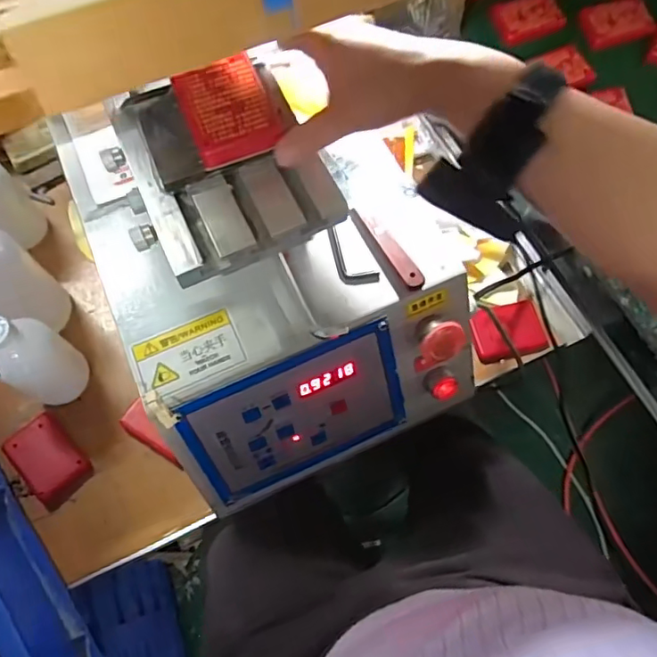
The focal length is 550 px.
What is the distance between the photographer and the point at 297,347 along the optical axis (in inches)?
17.23

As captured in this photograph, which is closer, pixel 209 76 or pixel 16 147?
pixel 209 76

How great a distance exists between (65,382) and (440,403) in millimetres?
379

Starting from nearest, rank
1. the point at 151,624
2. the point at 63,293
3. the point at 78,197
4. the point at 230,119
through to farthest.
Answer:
the point at 230,119
the point at 78,197
the point at 63,293
the point at 151,624

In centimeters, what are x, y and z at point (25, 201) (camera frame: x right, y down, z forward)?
(-35.3, -14.9, 63.8)

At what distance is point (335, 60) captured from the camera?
1.065 feet

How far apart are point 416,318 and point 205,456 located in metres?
0.211

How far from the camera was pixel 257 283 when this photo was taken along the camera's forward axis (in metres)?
0.445

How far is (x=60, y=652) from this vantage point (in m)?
0.462

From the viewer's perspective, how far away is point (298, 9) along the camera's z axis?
0.166m

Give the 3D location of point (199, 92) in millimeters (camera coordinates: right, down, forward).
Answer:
(-84, -154, 358)

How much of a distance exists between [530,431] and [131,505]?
0.950 m

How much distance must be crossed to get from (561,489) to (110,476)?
3.231ft

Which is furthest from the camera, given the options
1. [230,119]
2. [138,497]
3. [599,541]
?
[599,541]

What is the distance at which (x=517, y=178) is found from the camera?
327 mm

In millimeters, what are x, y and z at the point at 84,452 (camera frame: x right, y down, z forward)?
(-253, 128, 572)

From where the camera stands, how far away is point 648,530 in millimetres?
1208

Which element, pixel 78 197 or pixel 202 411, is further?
pixel 78 197

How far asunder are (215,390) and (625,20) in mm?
652

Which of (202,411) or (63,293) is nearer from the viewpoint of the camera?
(202,411)

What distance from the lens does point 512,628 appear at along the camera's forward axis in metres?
0.334

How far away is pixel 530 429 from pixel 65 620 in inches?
40.04

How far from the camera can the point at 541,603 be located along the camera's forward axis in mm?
354
